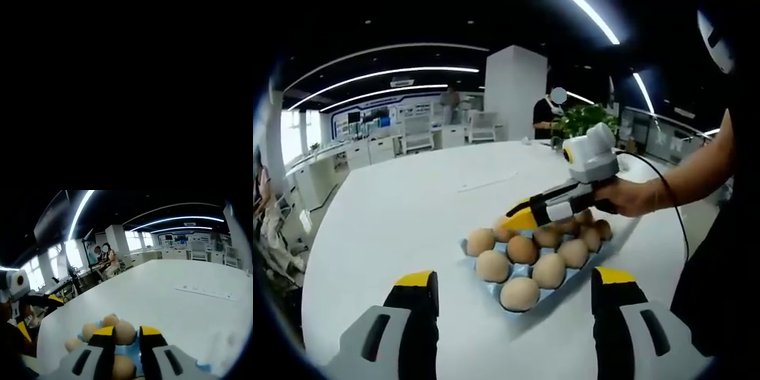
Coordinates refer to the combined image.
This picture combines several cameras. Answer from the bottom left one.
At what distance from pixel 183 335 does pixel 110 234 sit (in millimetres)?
4521

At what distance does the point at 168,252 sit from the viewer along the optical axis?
207.6 cm

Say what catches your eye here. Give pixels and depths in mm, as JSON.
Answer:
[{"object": "egg", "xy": [125, 332], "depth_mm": 117}]

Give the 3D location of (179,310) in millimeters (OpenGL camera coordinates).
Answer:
(136, -59, -182)

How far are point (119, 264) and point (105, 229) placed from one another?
340.2 centimetres

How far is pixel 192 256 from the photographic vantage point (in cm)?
156.4

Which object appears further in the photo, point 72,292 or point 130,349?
point 72,292

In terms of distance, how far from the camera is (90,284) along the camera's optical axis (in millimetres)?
2010

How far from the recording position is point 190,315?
152mm

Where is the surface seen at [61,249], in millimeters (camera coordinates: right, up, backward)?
(-506, 290, -433)

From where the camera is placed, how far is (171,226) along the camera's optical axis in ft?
13.512

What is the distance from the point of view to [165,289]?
11.58 inches

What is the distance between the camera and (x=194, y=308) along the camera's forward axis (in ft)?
0.537

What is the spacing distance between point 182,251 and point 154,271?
2.008m

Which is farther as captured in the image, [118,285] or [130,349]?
[118,285]

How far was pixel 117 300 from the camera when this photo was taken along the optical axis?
1.018 ft

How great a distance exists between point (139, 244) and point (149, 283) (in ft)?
19.210

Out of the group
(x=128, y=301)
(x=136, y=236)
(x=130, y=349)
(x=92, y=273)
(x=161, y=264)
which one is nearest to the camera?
(x=130, y=349)
